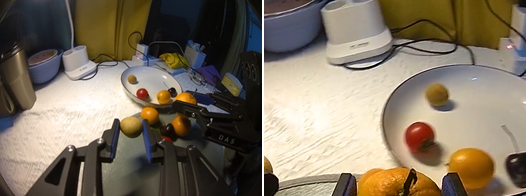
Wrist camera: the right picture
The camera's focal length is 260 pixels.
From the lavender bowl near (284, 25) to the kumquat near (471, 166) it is 32.4 cm.
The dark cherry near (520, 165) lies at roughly 18.5 cm from the camera.
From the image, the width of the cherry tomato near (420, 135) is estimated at 2.6 cm.
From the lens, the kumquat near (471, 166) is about 18.1 cm away.
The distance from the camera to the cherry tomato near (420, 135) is 21.5 cm.
